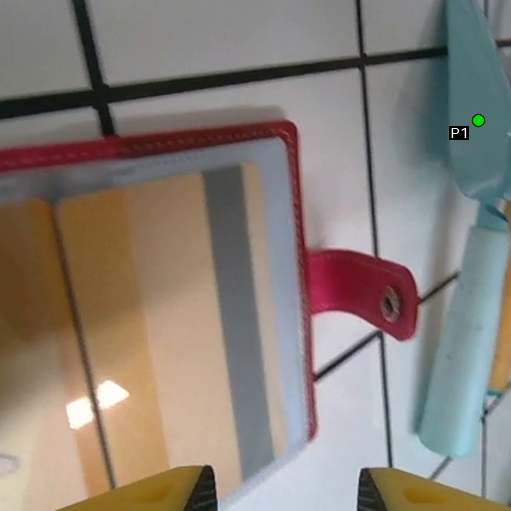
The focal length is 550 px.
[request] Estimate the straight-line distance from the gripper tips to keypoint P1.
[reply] 0.168 metres
